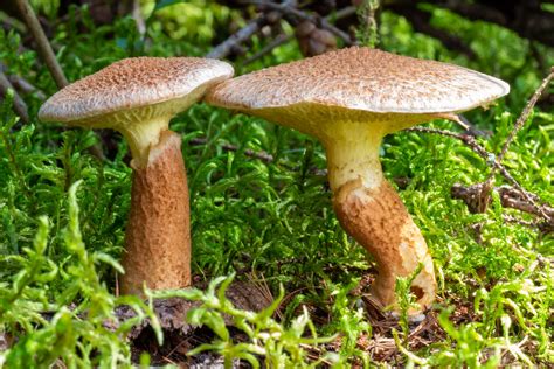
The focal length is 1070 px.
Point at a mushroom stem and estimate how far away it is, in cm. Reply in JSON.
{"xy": [376, 214], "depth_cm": 33.4}
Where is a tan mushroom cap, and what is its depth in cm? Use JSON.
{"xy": [362, 84], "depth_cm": 29.9}
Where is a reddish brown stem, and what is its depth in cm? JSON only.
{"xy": [159, 222], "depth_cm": 33.5}
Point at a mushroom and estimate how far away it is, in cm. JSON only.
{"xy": [357, 138], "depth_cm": 33.0}
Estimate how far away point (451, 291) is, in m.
0.349
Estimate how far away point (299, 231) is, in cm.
37.2
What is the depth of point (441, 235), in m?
0.356
